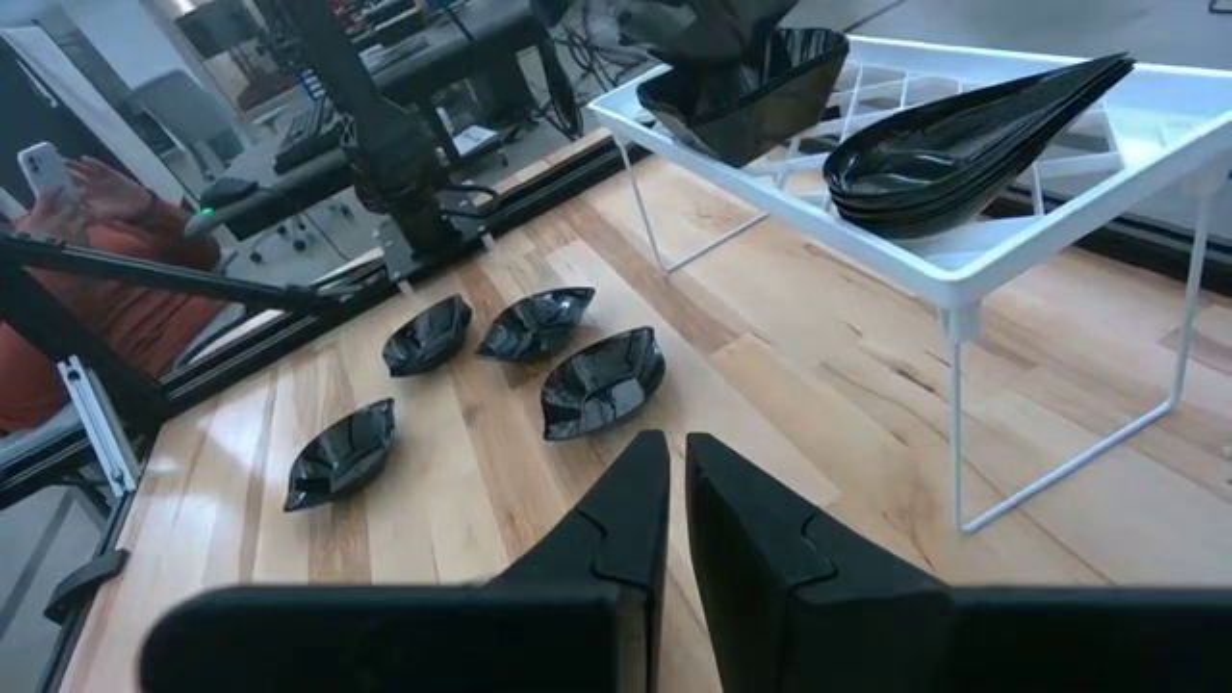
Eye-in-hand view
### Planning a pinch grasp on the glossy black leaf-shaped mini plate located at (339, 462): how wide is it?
~9.0 cm

